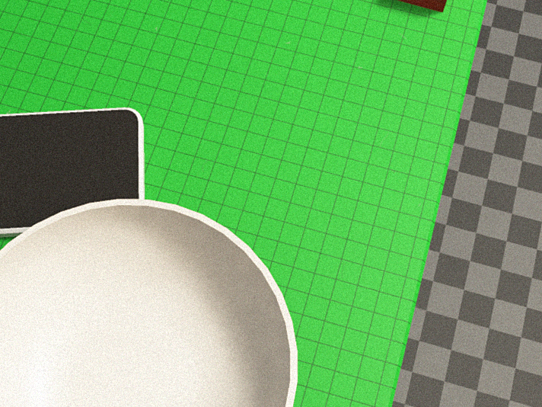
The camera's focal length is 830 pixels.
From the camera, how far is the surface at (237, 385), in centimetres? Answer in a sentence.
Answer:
The distance from the camera to the surface at (237, 385) is 39.5 centimetres.
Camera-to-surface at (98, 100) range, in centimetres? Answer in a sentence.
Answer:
The surface at (98, 100) is at a depth of 46.7 centimetres.
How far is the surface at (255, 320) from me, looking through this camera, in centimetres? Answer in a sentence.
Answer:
The range from the camera to the surface at (255, 320) is 39.4 centimetres.
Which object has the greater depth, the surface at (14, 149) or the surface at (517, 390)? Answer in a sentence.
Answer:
Between the surface at (14, 149) and the surface at (517, 390), the one lying at greater depth is the surface at (517, 390).
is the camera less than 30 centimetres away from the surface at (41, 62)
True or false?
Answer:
False.
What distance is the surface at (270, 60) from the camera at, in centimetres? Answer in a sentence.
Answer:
From the lens, the surface at (270, 60) is about 47.7 centimetres away.
